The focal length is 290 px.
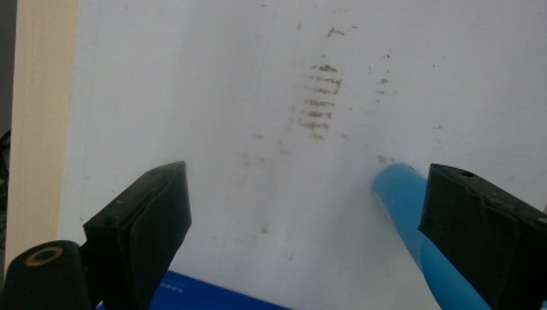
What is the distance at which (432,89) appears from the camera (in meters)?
0.269

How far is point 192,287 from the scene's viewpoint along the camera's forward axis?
0.325 metres

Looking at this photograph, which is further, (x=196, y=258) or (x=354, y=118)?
(x=196, y=258)

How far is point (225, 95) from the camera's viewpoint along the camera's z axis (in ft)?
0.976

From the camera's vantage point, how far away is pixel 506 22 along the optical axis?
0.826ft

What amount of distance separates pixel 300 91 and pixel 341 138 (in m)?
0.061

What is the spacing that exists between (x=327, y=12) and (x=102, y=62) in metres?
0.238

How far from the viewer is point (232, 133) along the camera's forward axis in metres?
0.304

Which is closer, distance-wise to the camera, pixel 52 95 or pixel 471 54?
pixel 471 54

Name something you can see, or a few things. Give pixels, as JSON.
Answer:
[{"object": "bottle", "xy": [400, 197]}]

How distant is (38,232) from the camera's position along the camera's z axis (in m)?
0.363

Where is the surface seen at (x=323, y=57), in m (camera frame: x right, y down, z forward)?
(0.048, -0.093, 0.278)

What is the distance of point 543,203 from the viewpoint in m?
0.275

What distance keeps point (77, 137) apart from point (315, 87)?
272mm

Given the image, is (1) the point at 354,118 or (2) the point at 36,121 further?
(2) the point at 36,121

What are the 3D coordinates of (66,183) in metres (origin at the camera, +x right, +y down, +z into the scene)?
(-0.245, 0.033, 0.344)

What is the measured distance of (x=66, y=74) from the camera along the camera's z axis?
0.318 m

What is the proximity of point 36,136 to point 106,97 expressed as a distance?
0.104 m
